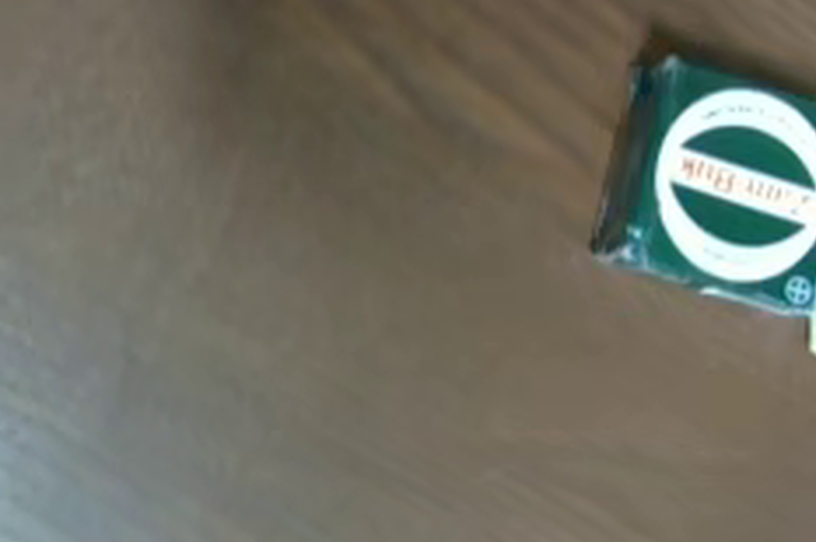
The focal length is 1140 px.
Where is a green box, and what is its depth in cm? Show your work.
Location: (726, 169)
Opposite edges: (696, 286), (750, 86)
Apparent span = √((750 − 696)² + (286 − 86)²) = 207 px
Actual span ≈ 6.1 cm
Depth = focal length × actual span ÷ apparent span = 1140 × 6.1 ÷ 207 = 33.6 cm
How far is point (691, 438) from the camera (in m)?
0.350
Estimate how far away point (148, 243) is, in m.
0.330
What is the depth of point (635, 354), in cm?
34.9
